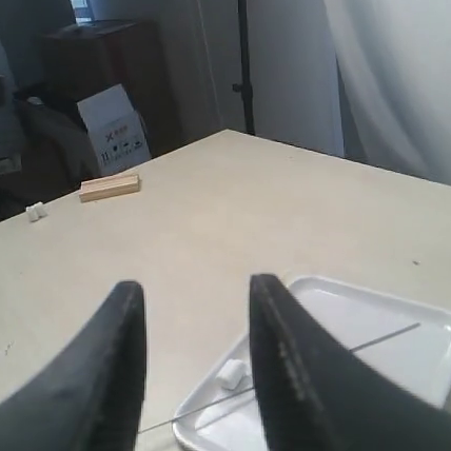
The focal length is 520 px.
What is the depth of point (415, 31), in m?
0.95
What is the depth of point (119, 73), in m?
1.96
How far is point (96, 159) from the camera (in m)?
1.72
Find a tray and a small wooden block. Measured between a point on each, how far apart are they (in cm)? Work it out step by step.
Tray: at (420, 358), depth ≈ 48.2 cm
Small wooden block: at (112, 187), depth ≈ 94.9 cm
Offset in the image plane ≈ 38.6 cm
Depth offset = 94.9 - 48.2 = 46.7 cm
Total distance = sqrt(offset in the image plane^2 + depth offset^2) = sqrt(38.6^2 + 46.7^2) = 60.6 cm
